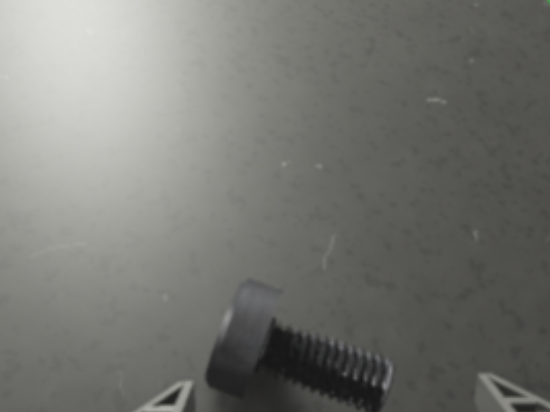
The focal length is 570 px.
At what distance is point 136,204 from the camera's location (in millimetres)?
237

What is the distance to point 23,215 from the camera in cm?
22.3

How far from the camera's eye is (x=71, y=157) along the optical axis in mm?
247

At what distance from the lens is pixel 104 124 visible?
0.863 feet

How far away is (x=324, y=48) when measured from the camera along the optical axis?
337mm

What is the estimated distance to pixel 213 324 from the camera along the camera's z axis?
0.681 ft

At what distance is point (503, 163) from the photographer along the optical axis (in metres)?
0.30

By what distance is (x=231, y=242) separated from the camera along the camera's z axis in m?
0.23

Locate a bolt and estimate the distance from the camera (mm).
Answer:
[291, 355], 176 mm
